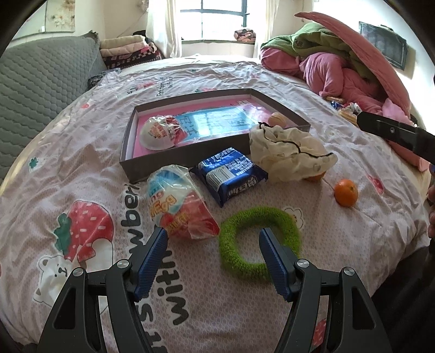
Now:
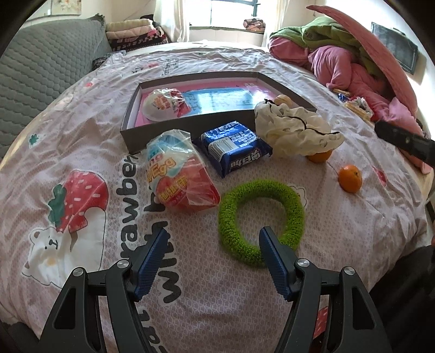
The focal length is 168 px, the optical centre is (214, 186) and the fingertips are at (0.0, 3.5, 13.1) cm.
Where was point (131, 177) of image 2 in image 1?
[134, 209]
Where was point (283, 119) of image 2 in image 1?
[277, 144]
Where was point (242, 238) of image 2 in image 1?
[242, 258]
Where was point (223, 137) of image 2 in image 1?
[219, 166]
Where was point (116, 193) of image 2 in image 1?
[120, 224]
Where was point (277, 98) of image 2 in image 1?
[271, 117]
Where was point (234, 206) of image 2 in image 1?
[233, 230]
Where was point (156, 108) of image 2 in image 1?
[153, 137]
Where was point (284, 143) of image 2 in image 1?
[279, 168]
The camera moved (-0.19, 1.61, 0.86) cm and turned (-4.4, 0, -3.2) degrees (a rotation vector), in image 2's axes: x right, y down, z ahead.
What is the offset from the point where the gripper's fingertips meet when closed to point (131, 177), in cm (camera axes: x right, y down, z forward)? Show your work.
In image 1: (134, 209)
Lens distortion: too large to triangulate
Estimated depth ≈ 16.1 cm
Right of the camera ≈ -8.7 cm
Down from the camera ≈ -0.9 cm
From the fingertips = (right, down, depth) - fingertips = (-8.7, -0.9, 16.1) - (0.0, 3.5, 13.1) = (-8.7, -4.4, 3.0) cm
Would closing now pinch that exact spot? no
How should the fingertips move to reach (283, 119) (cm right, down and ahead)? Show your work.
In image 1: (277, 144)
Lens distortion: too large to triangulate
Estimated depth ≈ 15.1 cm
Right of the camera ≈ 6.9 cm
Down from the camera ≈ -6.8 cm
From the fingertips = (right, down, depth) - fingertips = (6.9, -6.8, 15.1) - (0.0, 3.5, 13.1) = (6.9, -10.3, 2.0) cm
Would closing now pinch that exact spot? no
